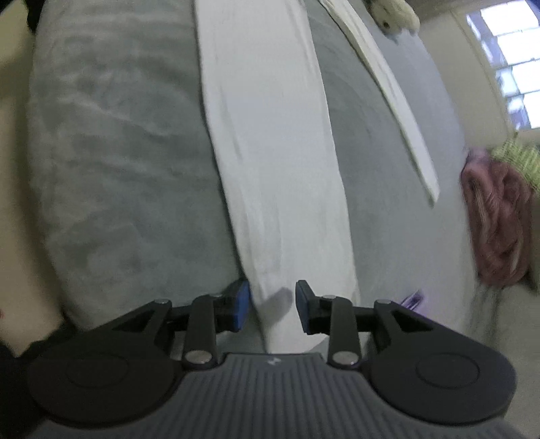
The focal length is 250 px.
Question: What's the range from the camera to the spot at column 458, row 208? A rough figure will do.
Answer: Its depth is about 23 in.

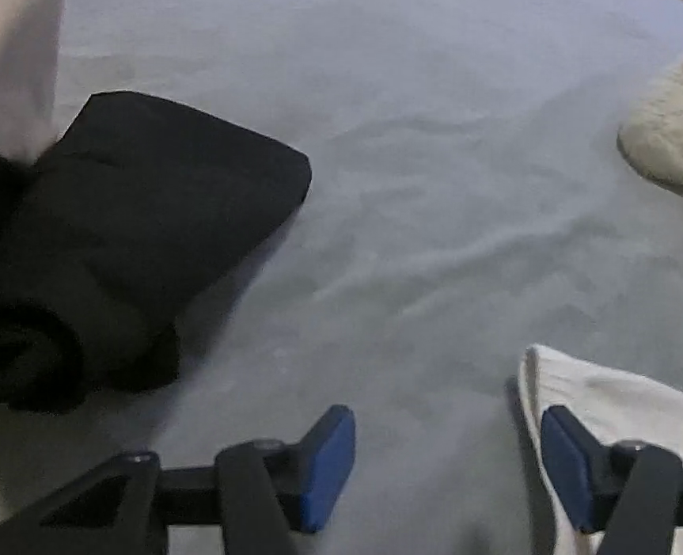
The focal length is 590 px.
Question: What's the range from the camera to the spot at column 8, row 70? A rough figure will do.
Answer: Its depth is about 7 in.

